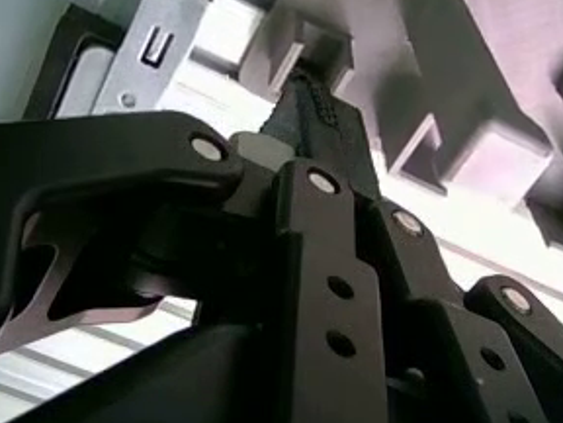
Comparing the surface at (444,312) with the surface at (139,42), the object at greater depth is the surface at (139,42).
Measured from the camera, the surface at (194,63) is 0.385 meters away.
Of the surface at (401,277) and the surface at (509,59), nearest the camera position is the surface at (401,277).
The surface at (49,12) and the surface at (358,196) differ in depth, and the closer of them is the surface at (358,196).
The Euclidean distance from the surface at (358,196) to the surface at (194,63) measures 0.270 meters.
